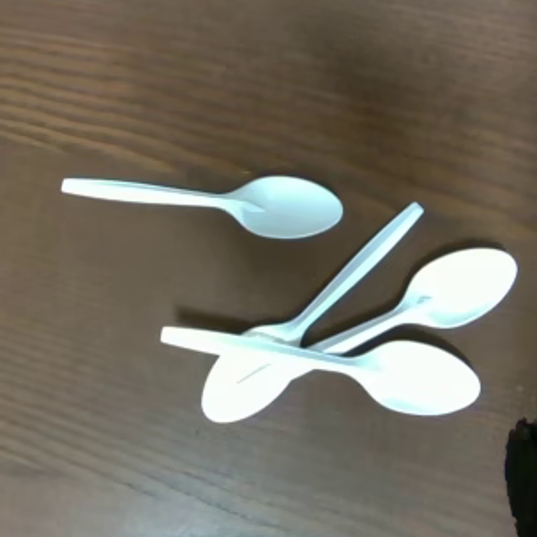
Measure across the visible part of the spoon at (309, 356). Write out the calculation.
Physical span ~ 17.2 cm
Opposite edges: (165, 328), (479, 391)
Span in the image = sqrt((479 - 165)**2 + (391 - 328)**2) = 320 px
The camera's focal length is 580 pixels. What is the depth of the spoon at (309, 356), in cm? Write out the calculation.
Distance = focal length * physical span / span in the image = 580 * 17.2 / 320 = 31.2 cm
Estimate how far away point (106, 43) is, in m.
0.37
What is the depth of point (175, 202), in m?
0.34
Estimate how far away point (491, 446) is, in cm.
30.1
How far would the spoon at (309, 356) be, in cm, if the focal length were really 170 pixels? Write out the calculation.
Distance = focal length * physical span / span in the image = 170 * 17.2 / 320 = 9.1 cm
